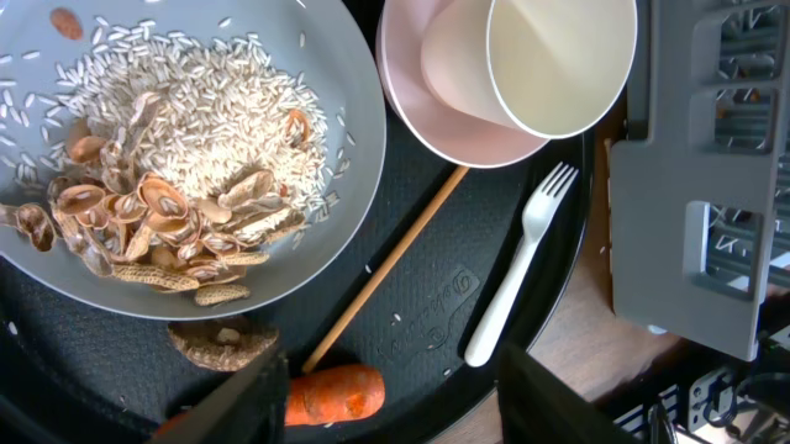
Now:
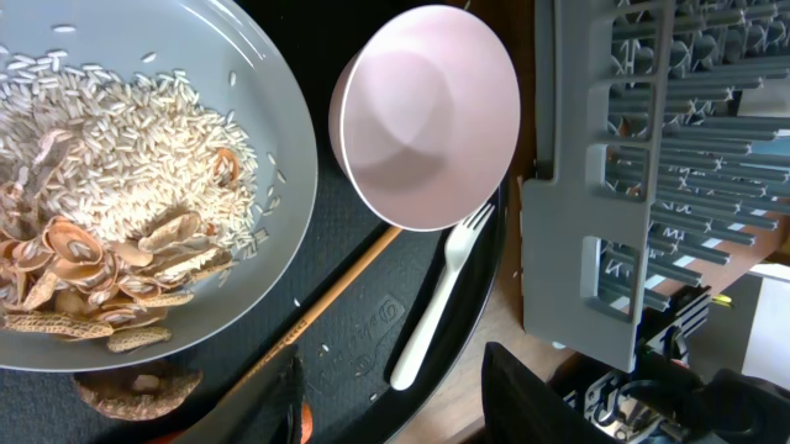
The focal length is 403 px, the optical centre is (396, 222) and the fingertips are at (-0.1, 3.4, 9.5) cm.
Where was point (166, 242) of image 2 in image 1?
[242, 200]
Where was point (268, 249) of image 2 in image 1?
[339, 213]
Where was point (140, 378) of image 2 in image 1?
[223, 330]
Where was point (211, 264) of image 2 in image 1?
[285, 225]
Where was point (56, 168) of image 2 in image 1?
[147, 128]
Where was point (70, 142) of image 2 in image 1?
[159, 104]
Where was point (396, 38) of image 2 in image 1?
out of view
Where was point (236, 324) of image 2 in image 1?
[308, 287]
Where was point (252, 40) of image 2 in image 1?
out of view
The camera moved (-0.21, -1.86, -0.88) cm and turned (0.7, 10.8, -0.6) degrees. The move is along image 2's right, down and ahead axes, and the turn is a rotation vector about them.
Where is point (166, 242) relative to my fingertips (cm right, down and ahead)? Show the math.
In image 1: (242, 200)
Lens distortion: small
Without the rotation = (242, 200) rotated by (-0.7, -10.8, 0.6) degrees = (147, 201)
Parallax in y = 201 - 242 = -41 px
Pixels from centre = 201 - 222 = -21 px
Depth = (focal length × move down - pixels from centre × move ahead) / parallax = (403 × (-1.86) - (-21) × (-0.88)) / (-41) = (-749.58 - 18.48) / (-41) = -768.06 / (-41) = 18.7 cm
Right of the camera = (x - centre x) × depth / focal length = (166 - 396) × 18.7 / 403 = -10.7 cm
Down from the camera = (y - centre y) × depth / focal length = (242 - 222) × 18.7 / 403 = 0.9 cm
Offset = (right, down, depth) - fingertips = (-10.7, 0.9, 18.7) - (-0.1, 3.4, 9.5) = (-10.6, -2.5, 9.2) cm
Would the fingertips close on that exact spot? no
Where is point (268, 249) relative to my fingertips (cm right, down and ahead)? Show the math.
In image 1: (339, 213)
Lens distortion: small
Without the rotation = (339, 213) rotated by (-0.7, -10.8, 0.6) degrees = (259, 217)
Parallax in y = 217 - 249 = -32 px
Pixels from centre = 217 - 222 = -5 px
Depth = (focal length × move down - pixels from centre × move ahead) / parallax = (403 × (-1.86) - (-5) × (-0.88)) / (-32) = (-749.58 - 4.4) / (-32) = -753.98 / (-32) = 23.6 cm
Right of the camera = (x - centre x) × depth / focal length = (268 - 396) × 23.6 / 403 = -7.5 cm
Down from the camera = (y - centre y) × depth / focal length = (249 - 222) × 23.6 / 403 = 1.6 cm
Offset = (right, down, depth) - fingertips = (-7.5, 1.6, 23.6) - (-0.1, 3.4, 9.5) = (-7.4, -1.8, 14.1) cm
Would the fingertips close on that exact spot? no
